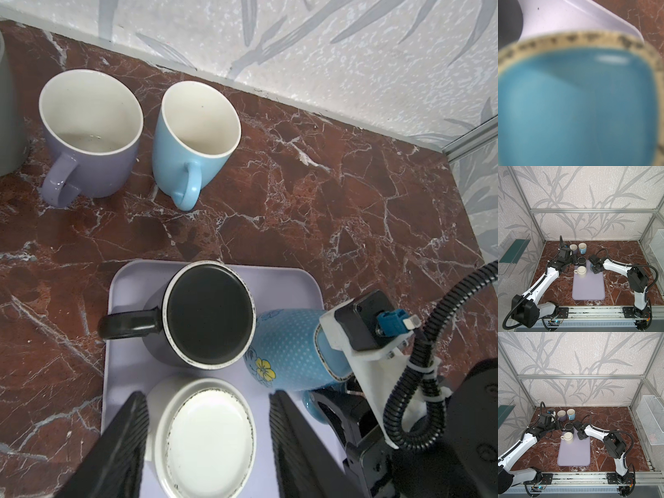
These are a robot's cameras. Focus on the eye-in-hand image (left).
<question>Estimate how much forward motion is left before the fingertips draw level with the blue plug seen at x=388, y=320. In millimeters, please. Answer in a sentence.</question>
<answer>The approach-axis offset between the TCP and the blue plug seen at x=388, y=320 is 81 mm.</answer>
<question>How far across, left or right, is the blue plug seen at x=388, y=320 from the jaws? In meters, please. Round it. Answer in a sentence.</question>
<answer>The sideways correction needed to align the end effector with the blue plug seen at x=388, y=320 is 0.12 m right.</answer>
